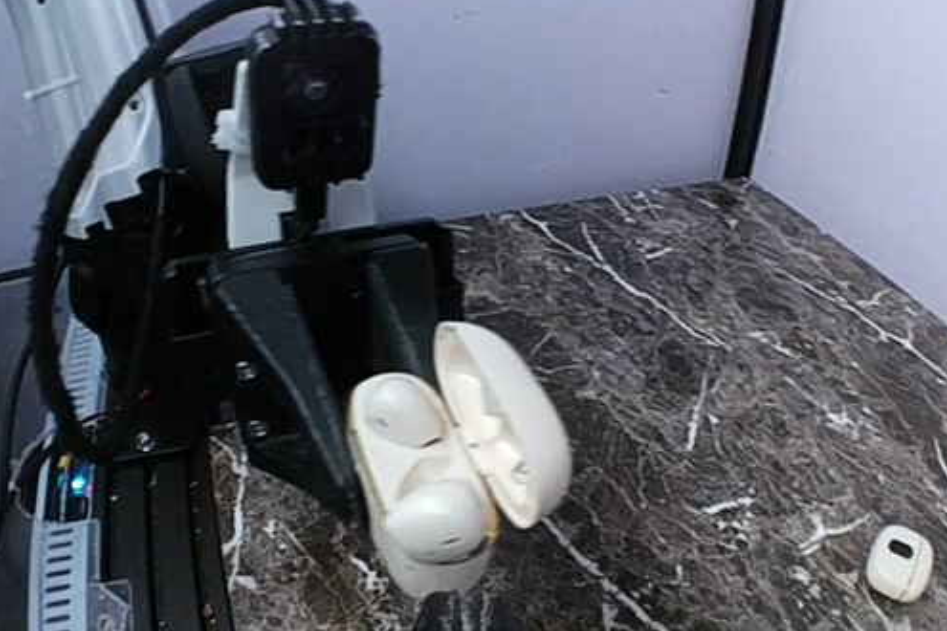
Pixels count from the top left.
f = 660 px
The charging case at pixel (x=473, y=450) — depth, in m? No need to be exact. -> Estimated at 0.14 metres.
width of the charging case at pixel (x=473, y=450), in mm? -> Looks like 45 millimetres.
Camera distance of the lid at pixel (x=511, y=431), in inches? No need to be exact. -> Close to 5 inches.
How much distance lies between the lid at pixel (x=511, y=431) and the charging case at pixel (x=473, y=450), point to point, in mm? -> About 15 millimetres apart.
